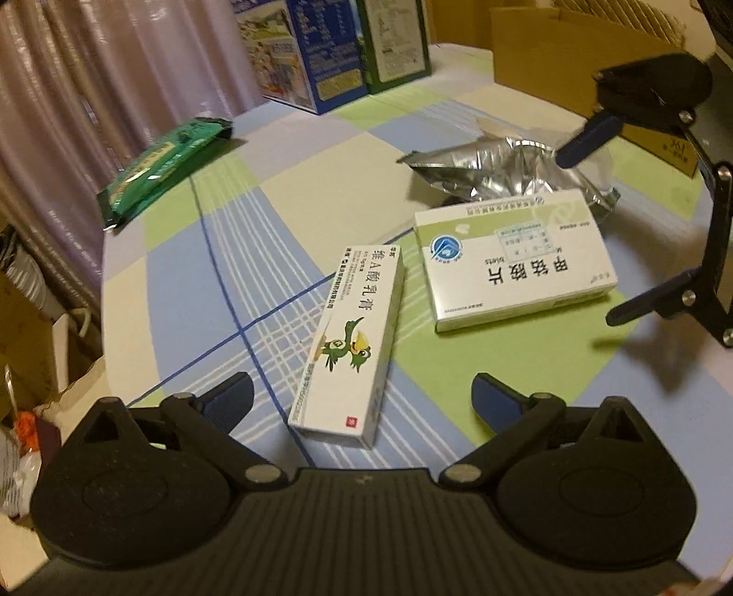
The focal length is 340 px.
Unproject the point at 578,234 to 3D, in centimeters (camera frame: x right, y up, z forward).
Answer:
(13.4, 3.7, 18.1)

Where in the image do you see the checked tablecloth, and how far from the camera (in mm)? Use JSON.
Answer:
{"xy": [192, 274], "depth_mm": 276}

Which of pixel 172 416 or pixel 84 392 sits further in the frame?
pixel 84 392

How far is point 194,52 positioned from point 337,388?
4.474 feet

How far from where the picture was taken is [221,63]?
101.9 centimetres

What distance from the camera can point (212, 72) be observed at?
1.023m

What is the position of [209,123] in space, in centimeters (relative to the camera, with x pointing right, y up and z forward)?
(-22.0, 24.1, 40.7)

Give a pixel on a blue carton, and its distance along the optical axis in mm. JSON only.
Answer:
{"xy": [311, 46], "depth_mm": 363}

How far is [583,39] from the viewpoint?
25.8 centimetres

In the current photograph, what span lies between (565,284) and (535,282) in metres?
0.019

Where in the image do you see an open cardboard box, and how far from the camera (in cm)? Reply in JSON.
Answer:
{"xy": [549, 55], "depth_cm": 31.9}

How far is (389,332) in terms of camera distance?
19.1 cm

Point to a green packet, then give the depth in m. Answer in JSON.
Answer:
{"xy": [160, 160], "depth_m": 0.369}

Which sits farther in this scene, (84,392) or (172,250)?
(84,392)

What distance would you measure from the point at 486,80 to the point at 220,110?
1.108 metres

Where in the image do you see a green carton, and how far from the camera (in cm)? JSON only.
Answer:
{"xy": [393, 36], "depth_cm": 40.5}

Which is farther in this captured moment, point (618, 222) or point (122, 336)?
point (122, 336)

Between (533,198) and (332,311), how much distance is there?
0.477 feet

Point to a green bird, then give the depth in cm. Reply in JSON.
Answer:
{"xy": [352, 339], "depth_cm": 18.0}

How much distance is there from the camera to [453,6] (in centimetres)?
58.4

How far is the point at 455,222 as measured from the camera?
0.199 meters

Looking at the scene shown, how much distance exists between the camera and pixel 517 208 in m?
0.194

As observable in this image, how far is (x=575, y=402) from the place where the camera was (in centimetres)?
15.3
